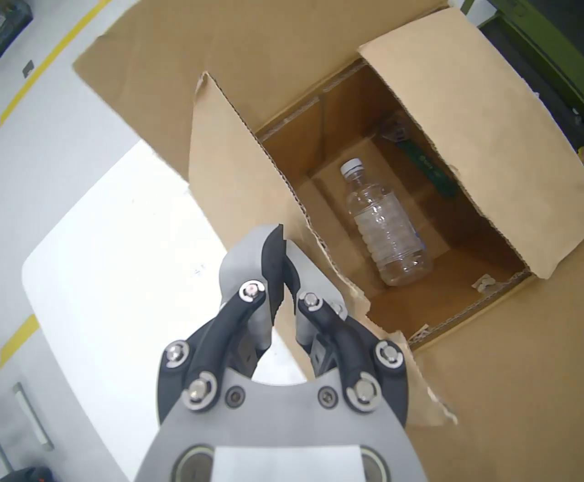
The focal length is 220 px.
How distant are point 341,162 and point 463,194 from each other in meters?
0.19

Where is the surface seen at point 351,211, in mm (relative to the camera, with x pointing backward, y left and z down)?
(-321, -100, -47)

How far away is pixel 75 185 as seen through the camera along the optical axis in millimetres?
1173

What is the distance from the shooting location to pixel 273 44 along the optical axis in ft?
0.56

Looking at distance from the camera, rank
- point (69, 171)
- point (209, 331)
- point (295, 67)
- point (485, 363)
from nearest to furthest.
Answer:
point (209, 331)
point (485, 363)
point (295, 67)
point (69, 171)

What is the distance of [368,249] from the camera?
0.31 meters

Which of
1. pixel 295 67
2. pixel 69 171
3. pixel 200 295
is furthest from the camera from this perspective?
pixel 69 171

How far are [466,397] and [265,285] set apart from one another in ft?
0.56

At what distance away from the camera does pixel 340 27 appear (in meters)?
0.17

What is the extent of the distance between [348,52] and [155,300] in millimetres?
463

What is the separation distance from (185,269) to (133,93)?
29.2 cm

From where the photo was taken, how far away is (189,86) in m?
0.17

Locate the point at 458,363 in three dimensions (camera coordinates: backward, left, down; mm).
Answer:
(-155, -131, 91)

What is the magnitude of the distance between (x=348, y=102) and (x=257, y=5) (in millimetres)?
133

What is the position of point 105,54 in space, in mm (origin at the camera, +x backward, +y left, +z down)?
(-143, 130, -137)

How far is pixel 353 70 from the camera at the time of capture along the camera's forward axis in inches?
7.90

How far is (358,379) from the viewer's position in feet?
0.20

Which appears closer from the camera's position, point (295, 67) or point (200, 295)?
point (295, 67)

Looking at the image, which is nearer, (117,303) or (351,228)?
(351,228)

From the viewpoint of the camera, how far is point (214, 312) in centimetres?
38.0

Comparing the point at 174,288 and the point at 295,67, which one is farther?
the point at 174,288

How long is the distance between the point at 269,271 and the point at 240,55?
17.9 centimetres

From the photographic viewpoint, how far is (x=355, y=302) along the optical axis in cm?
12.5
